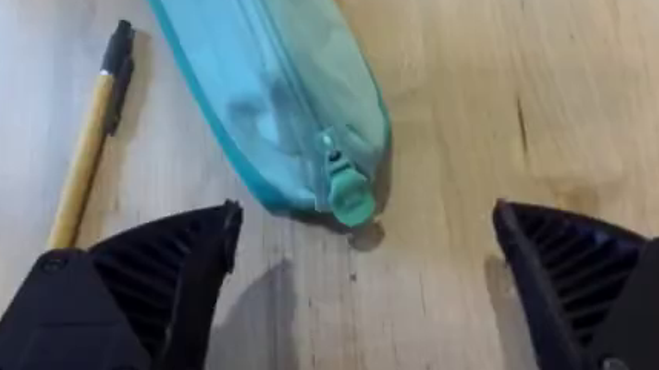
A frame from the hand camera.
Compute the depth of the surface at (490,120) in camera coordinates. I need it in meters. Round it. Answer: 0.29
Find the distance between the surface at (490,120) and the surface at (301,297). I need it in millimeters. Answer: 132
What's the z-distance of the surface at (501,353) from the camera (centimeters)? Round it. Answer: 25
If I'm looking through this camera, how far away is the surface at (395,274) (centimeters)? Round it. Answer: 27
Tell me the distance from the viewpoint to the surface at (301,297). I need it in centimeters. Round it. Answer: 27
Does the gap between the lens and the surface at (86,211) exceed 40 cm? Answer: No
